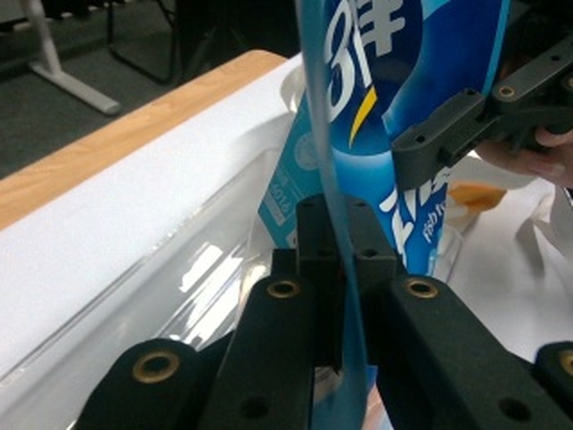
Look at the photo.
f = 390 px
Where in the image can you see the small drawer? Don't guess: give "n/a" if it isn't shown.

n/a

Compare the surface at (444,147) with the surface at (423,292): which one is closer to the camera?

The surface at (423,292).

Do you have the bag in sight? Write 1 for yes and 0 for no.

1

